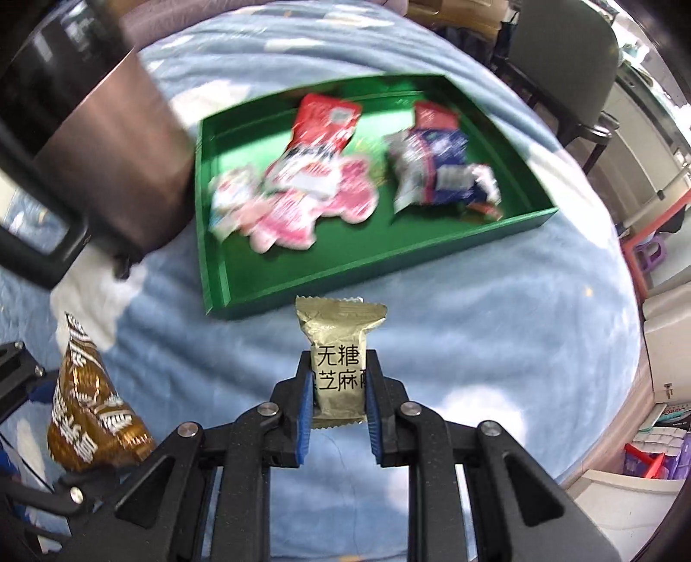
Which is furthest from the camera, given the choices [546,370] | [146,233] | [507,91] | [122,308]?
[507,91]

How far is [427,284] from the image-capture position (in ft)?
0.622

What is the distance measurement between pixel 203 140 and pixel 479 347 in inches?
13.12

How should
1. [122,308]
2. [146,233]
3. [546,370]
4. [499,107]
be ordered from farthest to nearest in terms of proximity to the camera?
[499,107] > [146,233] > [122,308] > [546,370]

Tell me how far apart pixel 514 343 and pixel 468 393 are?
55mm

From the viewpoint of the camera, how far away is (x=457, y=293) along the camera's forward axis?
0.609ft

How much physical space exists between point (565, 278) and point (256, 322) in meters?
0.279

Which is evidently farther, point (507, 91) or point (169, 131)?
point (507, 91)

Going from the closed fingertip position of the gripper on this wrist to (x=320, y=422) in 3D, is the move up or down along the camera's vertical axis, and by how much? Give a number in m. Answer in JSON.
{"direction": "down", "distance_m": 0.020}

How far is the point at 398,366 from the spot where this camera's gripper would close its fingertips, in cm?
6.5

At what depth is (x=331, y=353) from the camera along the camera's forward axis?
0.103 m

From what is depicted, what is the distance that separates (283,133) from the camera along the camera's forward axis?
252mm

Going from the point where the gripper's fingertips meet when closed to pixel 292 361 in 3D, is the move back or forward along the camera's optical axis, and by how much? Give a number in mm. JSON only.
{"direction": "forward", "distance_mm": 49}

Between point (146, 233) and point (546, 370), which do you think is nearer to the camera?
point (546, 370)

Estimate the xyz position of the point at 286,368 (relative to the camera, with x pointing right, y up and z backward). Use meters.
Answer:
(-0.036, -0.056, -0.177)

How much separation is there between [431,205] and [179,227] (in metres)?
0.244

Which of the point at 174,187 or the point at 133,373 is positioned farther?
the point at 174,187

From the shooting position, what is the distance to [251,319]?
0.609 feet

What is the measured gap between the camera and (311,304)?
0.362 feet

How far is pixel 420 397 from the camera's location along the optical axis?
0.170m

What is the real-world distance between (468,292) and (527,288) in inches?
2.41

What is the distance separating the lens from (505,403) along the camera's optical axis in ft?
0.534

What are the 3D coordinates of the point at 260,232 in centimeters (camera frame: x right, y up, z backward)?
(-6.3, 4.5, -20.5)

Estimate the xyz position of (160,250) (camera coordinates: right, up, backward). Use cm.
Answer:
(-17.2, 3.7, -21.5)

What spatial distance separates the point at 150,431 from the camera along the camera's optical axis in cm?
15.8

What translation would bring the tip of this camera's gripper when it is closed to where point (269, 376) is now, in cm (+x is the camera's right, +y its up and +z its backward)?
(-4.9, -2.5, -4.7)

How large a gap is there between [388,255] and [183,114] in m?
0.360
